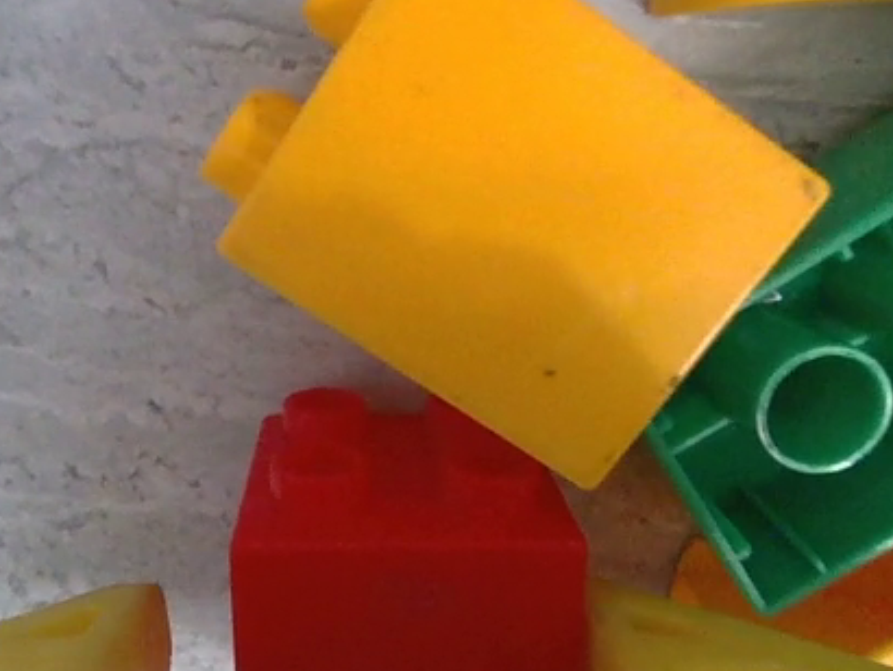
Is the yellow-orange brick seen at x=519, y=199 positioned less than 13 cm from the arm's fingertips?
Yes
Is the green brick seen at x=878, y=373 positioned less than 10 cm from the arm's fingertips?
Yes
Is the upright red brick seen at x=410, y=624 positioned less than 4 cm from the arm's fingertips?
Yes
